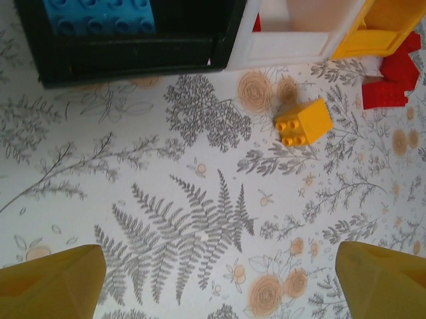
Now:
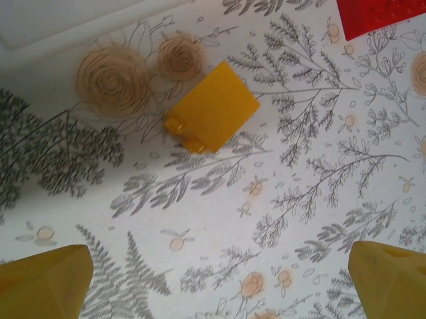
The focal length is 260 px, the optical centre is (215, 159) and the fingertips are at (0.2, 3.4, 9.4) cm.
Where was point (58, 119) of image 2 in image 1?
[225, 103]
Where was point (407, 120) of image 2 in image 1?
[388, 167]
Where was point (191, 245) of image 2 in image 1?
[271, 205]
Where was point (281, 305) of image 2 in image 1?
[309, 268]
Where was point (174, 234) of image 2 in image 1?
[264, 194]
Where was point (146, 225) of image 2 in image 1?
[251, 183]
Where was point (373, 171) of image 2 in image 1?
[368, 193]
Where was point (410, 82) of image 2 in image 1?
[391, 145]
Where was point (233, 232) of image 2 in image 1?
[293, 205]
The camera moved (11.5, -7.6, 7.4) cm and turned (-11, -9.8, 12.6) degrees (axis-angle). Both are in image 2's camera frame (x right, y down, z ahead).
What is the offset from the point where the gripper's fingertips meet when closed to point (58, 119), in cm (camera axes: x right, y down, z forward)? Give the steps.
In image 1: (225, 103)
Lens distortion: small
With the camera's turn undone = (225, 103) rotated by (11, 9.8, -12.6) degrees = (253, 40)
Parallax in x = 253 - 58 = 195 px
Pixels from centre = 253 - 215 = 38 px
Depth = (focal length * move right - pixels from centre * move ahead) / parallax = (260 * 11.5 - 38 * 7.4) / 195 = (2990 - 281.2) / 195 = 2708.8 / 195 = 13.9 cm
Right of the camera = (x - centre x) * depth / focal length = (58 - 215) * 13.9 / 260 = -8.4 cm
Down from the camera = (y - centre y) * depth / focal length = (119 - 159) * 13.9 / 260 = -2.1 cm
From the fingertips = (right, down, depth) - fingertips = (-8.4, -2.1, 13.9) - (0.2, 3.4, 9.4) = (-8.6, -5.5, 4.5) cm
Between the fingers? no
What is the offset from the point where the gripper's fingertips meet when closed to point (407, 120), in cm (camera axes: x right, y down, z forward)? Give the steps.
In image 1: (388, 167)
Lens distortion: small
With the camera's turn undone = (388, 167) rotated by (11, 9.8, -12.6) degrees = (459, 64)
Parallax in y = 64 - 120 = -56 px
Pixels from centre = 64 - 159 = -95 px
Depth = (focal length * move down - pixels from centre * move ahead) / parallax = (260 * (-7.6) - (-95) * 7.4) / (-56) = (-1976 - (-703)) / (-56) = -1273 / (-56) = 22.7 cm
Right of the camera: about 17.0 cm
Down from the camera: about -3.5 cm
From the fingertips = (right, down, depth) - fingertips = (17.0, -3.5, 22.7) - (0.2, 3.4, 9.4) = (16.8, -6.9, 13.3) cm
Between the fingers? no
